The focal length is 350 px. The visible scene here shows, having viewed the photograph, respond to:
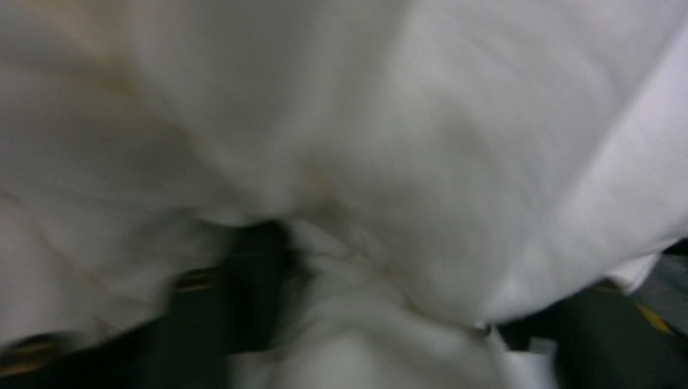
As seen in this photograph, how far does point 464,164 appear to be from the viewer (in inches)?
2.89

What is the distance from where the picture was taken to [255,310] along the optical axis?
0.08m

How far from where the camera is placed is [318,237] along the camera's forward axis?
8.6 cm

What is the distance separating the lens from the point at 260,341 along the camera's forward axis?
79mm

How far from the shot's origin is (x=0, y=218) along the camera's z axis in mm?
96

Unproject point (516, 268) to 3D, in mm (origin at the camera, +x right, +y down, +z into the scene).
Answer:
(35, 15, 71)

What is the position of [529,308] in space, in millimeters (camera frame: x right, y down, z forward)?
(37, 23, 70)

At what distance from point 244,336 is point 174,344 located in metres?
0.02

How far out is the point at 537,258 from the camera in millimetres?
71

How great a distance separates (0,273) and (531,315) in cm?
13.1

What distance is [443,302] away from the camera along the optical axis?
7.4 cm

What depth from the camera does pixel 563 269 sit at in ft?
0.23

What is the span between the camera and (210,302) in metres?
0.07

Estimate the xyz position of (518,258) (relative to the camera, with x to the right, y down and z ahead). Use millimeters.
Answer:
(35, 13, 71)

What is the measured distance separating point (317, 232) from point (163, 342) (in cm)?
3.9
